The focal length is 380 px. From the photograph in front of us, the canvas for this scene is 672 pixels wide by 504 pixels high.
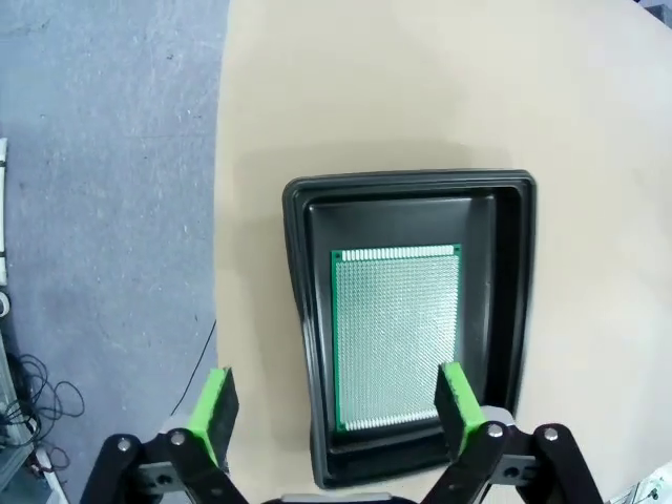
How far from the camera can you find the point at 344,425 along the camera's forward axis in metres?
0.231

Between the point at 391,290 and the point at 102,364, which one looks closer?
the point at 391,290

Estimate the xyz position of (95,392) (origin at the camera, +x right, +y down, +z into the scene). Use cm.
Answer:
(-81.3, 45.4, 103.5)

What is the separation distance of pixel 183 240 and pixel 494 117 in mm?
958

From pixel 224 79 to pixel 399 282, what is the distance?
152 mm

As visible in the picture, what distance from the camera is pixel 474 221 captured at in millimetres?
218

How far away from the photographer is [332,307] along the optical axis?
0.214m

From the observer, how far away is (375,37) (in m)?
0.193

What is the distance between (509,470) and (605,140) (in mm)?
266

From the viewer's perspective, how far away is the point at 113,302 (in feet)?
3.290

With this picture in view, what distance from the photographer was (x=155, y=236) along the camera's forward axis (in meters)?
0.993

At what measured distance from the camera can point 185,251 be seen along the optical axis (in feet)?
3.329

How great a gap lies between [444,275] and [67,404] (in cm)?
138.8

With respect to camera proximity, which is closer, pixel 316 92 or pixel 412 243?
pixel 316 92

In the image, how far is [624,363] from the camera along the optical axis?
280 mm

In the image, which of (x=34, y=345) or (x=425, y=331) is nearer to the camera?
(x=425, y=331)

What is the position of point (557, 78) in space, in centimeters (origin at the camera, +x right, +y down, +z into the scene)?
(15.8, -12.8, 21.8)
